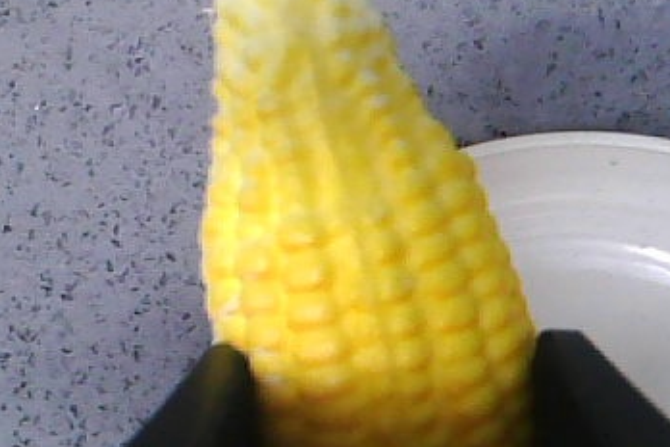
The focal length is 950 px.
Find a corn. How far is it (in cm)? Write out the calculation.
Location: (359, 270)
Endpoints: (209, 308), (517, 275)
Apparent span = sqrt((517 - 209)**2 + (308 - 275)**2) = 310 px
True span ~ 3.7 cm
Depth = focal length * true span / apparent span = 950 * 3.7 / 310 = 11.3 cm
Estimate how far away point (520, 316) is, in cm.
11.5
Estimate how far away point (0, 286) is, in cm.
26.4
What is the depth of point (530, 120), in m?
0.250
